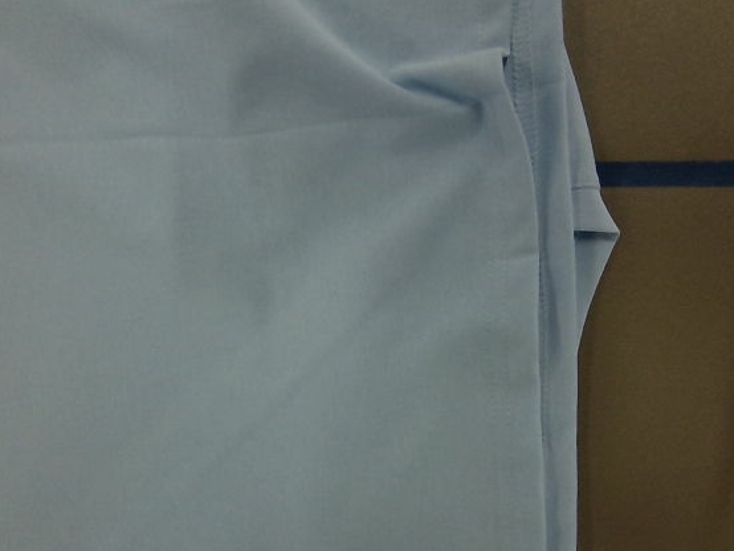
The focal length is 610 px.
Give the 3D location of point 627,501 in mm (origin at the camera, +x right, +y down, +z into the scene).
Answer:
(102, 89, 239)

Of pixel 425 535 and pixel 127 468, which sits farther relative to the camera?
pixel 127 468

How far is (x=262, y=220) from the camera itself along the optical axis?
0.885ft

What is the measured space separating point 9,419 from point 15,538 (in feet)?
0.197

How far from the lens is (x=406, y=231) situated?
25.4 cm

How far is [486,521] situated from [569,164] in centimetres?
14.7

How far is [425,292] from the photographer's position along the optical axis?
0.253 m

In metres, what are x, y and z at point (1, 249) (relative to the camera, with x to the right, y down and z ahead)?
(-0.179, -0.013, 0.302)

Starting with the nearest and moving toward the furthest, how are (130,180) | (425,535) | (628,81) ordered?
(628,81) < (425,535) < (130,180)

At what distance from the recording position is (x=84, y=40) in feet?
0.946

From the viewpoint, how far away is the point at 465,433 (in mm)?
251

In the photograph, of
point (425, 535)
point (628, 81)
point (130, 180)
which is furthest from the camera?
point (130, 180)

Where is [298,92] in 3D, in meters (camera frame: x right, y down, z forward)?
(-0.029, -0.079, 0.264)

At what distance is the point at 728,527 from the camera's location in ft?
0.755

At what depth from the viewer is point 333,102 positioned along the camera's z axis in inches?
10.26

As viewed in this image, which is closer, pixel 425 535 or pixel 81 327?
pixel 425 535

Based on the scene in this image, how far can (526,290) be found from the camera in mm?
243

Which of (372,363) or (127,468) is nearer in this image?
(372,363)

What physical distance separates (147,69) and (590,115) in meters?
0.194

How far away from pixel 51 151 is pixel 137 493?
0.548 ft

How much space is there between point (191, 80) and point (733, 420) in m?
0.264

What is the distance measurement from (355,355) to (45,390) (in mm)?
158

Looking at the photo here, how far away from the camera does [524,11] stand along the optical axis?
0.787ft
